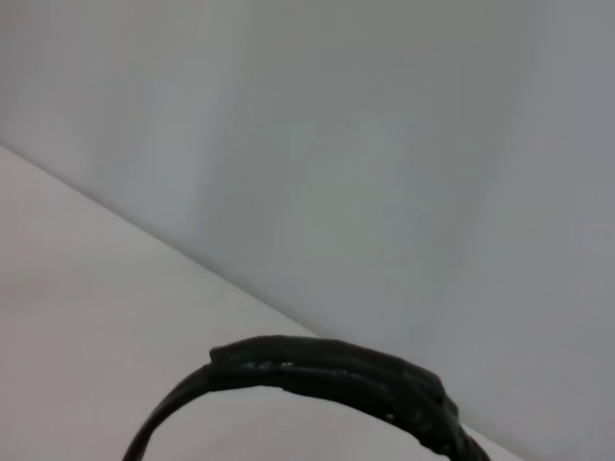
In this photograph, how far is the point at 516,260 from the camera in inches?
16.93

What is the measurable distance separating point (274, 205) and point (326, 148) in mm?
80

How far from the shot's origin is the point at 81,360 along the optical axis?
39.6cm

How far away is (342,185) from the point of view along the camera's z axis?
50.8cm

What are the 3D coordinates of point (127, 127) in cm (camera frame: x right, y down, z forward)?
(-21.2, -11.9, 66.3)

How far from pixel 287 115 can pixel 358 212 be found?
0.114 meters

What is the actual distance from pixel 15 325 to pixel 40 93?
439 millimetres

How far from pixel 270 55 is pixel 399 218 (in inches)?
7.68

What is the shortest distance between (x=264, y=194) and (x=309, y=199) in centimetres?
5.3

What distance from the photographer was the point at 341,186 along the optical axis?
20.05 inches

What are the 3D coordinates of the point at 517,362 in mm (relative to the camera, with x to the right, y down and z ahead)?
(152, 98, 437)

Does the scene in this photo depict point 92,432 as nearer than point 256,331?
Yes

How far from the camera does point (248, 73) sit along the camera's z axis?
0.553 meters

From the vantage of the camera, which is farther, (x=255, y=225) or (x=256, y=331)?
(x=255, y=225)

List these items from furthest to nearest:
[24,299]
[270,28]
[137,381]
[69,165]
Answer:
[69,165], [270,28], [24,299], [137,381]

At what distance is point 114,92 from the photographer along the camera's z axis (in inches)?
26.33

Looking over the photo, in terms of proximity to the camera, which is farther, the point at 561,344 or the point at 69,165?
the point at 69,165

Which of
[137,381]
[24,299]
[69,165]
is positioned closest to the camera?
[137,381]

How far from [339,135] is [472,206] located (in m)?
0.131

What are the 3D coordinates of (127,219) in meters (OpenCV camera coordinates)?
(-0.217, -0.014, 0.678)

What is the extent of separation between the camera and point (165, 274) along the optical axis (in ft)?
1.825

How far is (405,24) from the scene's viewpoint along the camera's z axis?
0.457m

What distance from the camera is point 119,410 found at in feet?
1.178
